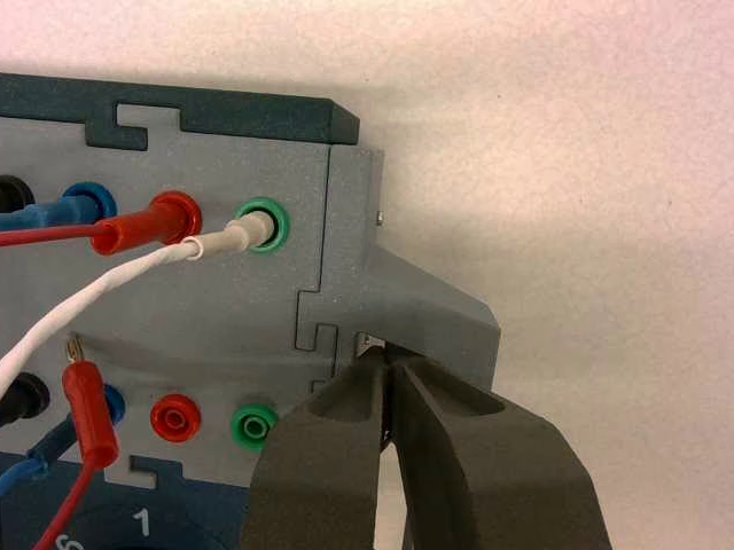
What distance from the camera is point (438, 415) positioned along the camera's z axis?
0.089 meters

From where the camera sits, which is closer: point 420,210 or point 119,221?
point 119,221

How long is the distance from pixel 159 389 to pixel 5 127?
0.080 m

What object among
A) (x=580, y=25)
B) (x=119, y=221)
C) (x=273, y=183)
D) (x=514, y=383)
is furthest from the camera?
(x=514, y=383)

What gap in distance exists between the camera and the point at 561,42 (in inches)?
7.31

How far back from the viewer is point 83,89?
11.8 centimetres

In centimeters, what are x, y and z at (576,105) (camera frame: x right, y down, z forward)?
(8.2, -6.6, 19.1)

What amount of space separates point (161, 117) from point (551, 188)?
0.150 m

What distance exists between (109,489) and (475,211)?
0.543 feet

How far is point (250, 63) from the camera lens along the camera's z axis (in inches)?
7.70

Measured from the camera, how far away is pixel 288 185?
0.120 meters

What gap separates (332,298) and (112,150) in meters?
0.067

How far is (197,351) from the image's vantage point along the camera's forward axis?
134 millimetres

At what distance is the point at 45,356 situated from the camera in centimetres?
13.7

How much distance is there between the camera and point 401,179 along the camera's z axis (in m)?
0.203

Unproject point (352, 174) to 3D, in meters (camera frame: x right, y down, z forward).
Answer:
(-0.003, -0.024, 0.119)

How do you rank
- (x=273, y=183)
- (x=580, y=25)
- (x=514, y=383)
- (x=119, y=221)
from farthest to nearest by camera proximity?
(x=514, y=383) → (x=580, y=25) → (x=273, y=183) → (x=119, y=221)

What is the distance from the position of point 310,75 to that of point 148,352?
12.5 cm

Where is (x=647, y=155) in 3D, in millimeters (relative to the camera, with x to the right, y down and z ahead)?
(111, -48, 194)

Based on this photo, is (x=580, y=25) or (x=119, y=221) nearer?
(x=119, y=221)

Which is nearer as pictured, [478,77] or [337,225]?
[337,225]

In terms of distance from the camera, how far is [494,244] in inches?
8.15

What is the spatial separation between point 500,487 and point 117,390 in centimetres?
11.3
